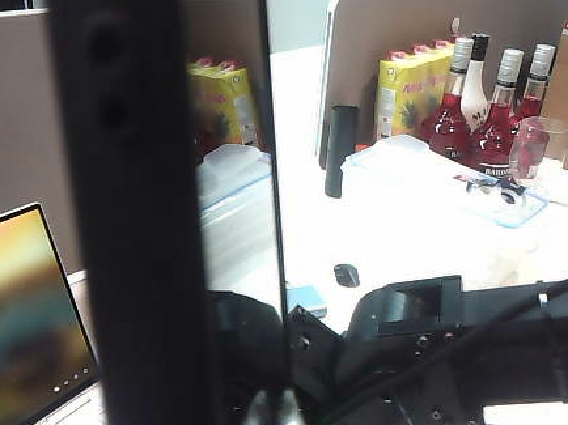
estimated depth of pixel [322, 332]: 32 cm
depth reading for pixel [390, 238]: 90 cm
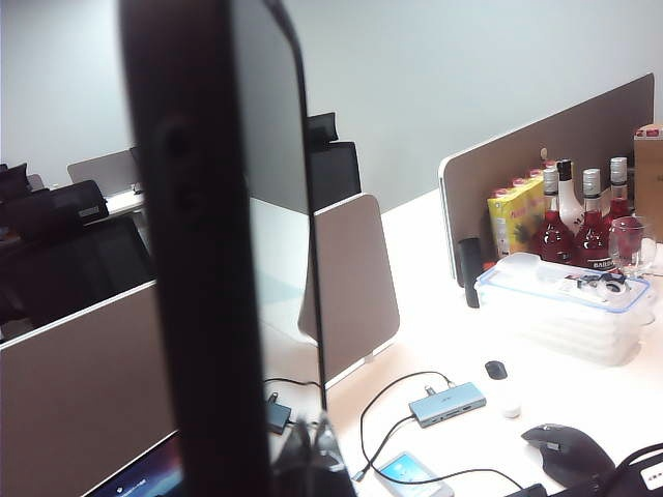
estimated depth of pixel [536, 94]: 229 cm
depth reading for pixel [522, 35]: 223 cm
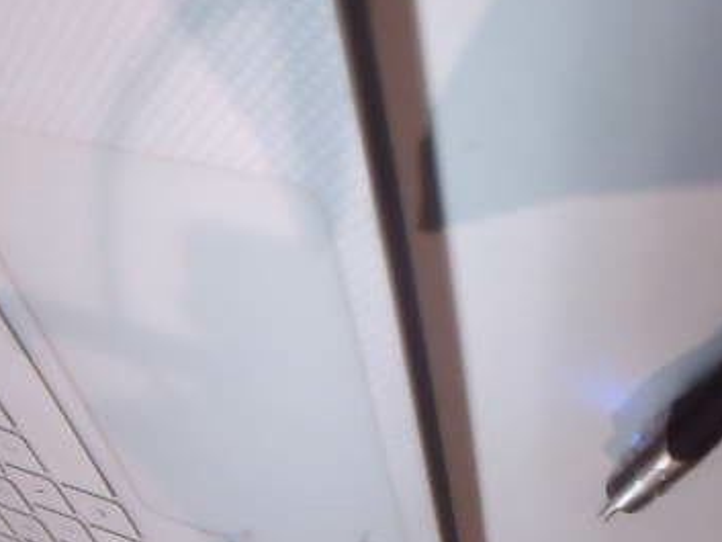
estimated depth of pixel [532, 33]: 9 cm
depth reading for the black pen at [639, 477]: 13 cm
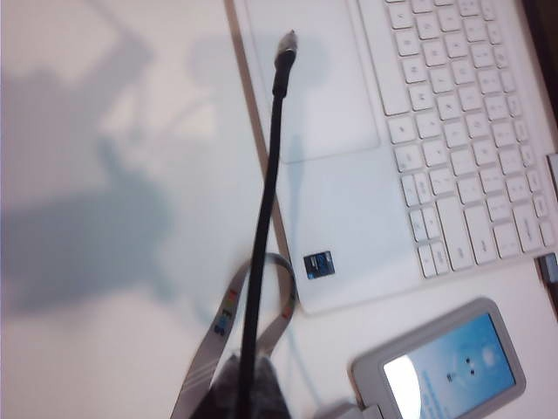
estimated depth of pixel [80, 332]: 22 cm
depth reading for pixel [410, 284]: 26 cm
